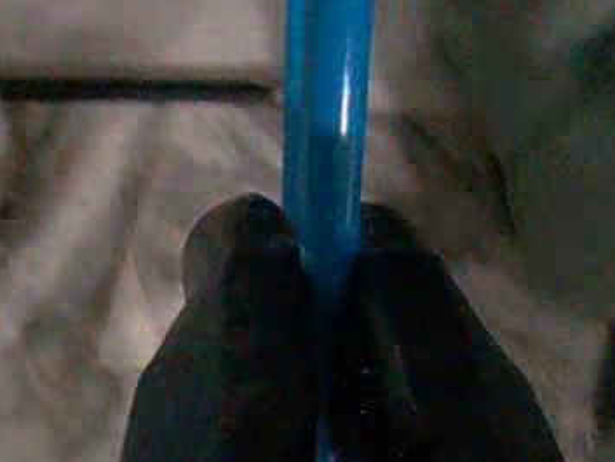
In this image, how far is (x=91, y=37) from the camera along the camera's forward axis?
80.8 cm

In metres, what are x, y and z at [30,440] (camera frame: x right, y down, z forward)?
(-0.264, 0.199, 0.659)

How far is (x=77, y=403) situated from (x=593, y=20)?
0.55 m

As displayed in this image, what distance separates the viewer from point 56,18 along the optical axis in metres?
0.81

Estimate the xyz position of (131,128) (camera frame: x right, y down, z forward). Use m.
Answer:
(-0.198, -0.116, 0.780)

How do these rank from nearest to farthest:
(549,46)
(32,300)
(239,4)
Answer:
(549,46), (32,300), (239,4)

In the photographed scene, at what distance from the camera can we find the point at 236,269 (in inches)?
2.90

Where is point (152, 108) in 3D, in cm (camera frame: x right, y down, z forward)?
(-17.7, -13.9, 79.0)

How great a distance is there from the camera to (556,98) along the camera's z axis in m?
0.58

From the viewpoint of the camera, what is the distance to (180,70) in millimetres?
803

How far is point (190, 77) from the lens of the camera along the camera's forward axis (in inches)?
31.45

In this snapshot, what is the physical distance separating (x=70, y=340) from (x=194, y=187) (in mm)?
206

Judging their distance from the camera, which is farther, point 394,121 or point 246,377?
point 394,121

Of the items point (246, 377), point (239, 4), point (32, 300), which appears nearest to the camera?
point (246, 377)

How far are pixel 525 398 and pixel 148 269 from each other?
68.4 centimetres

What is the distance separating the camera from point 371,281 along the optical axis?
0.07 m

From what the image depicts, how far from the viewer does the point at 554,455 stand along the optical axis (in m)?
0.06

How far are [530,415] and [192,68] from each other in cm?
78.3

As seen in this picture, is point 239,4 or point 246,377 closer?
point 246,377

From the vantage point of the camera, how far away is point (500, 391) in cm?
6.4

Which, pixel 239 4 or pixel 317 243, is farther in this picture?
pixel 239 4

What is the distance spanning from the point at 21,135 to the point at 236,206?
74.6 centimetres

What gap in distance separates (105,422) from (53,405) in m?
0.05
